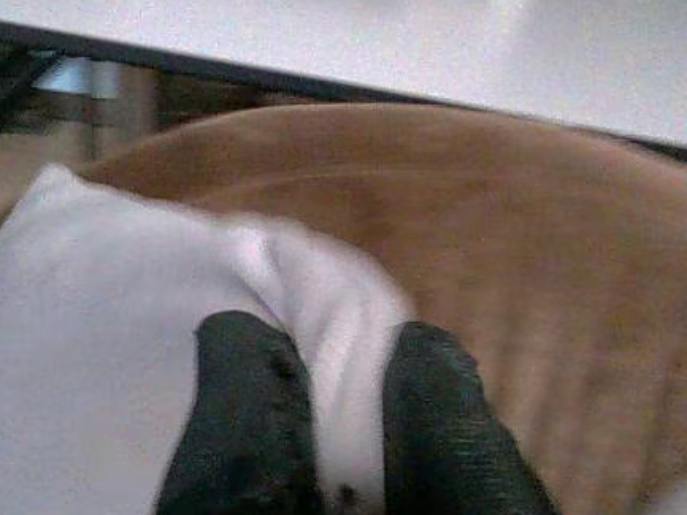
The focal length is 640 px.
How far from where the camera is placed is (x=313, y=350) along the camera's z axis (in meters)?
0.090

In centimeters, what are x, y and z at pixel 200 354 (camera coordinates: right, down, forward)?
(-1.8, 1.2, 7.8)

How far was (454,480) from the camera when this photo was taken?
0.062m

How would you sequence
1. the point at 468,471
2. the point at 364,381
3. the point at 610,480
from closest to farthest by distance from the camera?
1. the point at 468,471
2. the point at 364,381
3. the point at 610,480

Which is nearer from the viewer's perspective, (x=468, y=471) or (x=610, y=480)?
(x=468, y=471)

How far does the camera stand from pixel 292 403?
0.232 feet

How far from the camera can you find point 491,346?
428 millimetres

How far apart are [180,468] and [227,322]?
2.2cm

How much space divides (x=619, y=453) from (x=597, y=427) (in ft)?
0.065

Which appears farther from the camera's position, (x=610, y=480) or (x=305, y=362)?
(x=610, y=480)

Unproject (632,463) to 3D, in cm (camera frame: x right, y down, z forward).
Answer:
(17.6, 12.7, 40.8)

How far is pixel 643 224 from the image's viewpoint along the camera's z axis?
0.452 metres

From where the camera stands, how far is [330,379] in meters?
0.086

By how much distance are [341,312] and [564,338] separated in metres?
0.373

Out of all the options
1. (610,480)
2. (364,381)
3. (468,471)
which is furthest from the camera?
(610,480)

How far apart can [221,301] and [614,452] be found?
35.9 cm

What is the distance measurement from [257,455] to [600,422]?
403 millimetres

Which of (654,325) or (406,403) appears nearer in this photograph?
(406,403)

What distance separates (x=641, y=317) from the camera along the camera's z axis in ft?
1.460

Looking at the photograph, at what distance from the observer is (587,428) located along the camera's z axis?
415 millimetres

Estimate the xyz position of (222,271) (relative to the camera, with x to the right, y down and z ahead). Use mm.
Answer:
(-25, 3, 132)

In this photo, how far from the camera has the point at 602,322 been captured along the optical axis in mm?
443

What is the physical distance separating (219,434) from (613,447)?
0.403 m
